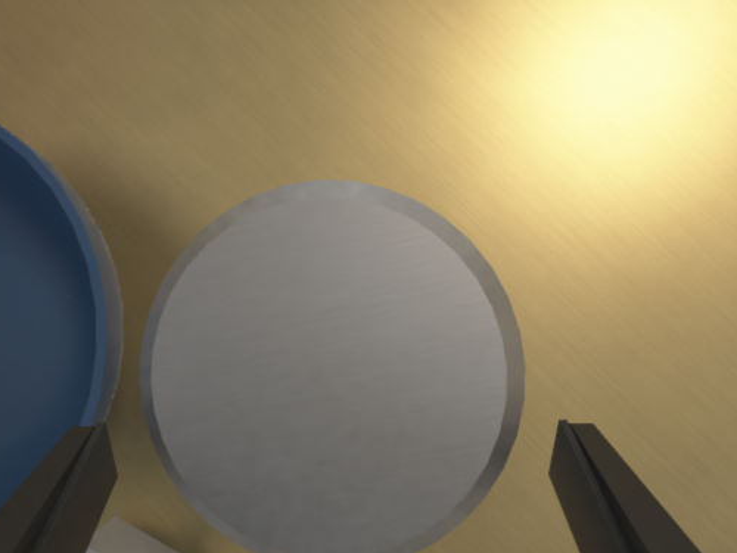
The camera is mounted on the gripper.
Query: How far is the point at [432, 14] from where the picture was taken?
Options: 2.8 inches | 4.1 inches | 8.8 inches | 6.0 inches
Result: 8.8 inches
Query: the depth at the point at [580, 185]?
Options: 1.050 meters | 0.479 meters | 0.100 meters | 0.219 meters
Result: 0.219 meters
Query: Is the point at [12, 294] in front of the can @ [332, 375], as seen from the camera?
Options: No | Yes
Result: No
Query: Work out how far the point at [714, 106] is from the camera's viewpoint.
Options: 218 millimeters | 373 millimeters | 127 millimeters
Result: 218 millimeters
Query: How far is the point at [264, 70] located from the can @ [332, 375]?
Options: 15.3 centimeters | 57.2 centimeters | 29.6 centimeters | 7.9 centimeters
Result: 15.3 centimeters
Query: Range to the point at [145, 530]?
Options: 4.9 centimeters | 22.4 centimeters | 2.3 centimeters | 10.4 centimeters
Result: 22.4 centimeters
